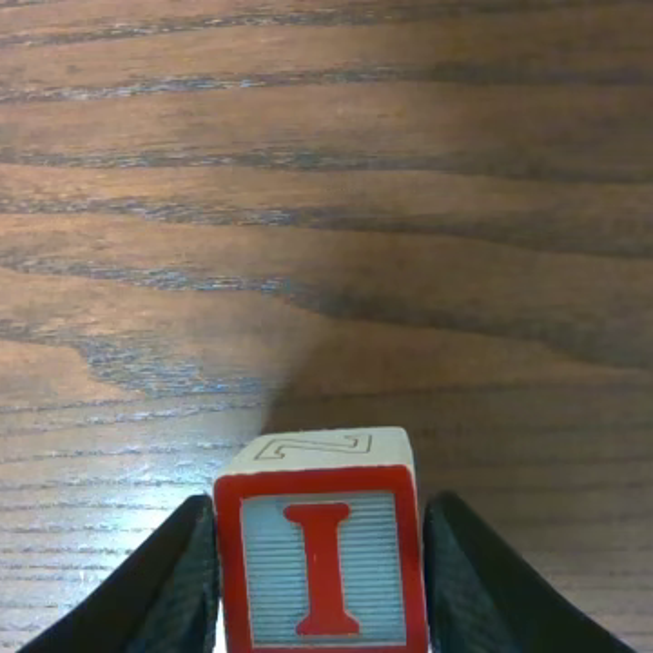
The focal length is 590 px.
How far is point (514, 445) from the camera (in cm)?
11.1
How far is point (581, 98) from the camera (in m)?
0.11
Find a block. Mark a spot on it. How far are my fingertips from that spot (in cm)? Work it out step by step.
Where the fingertips would meet: at (312, 540), depth ~ 9.5 cm
Block: at (316, 508), depth ~ 7.9 cm
Ahead = object depth - fingertip depth = 7.9 - 9.5 = -1.6 cm
Right of the fingertips ~ 0.1 cm
Down from the fingertips ~ -1.0 cm
Straight-line distance = sqrt(ahead**2 + right**2 + down**2) = sqrt((-1.6)**2 + 0.1**2 + (-1.0)**2) = 1.9 cm
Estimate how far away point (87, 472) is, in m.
0.12
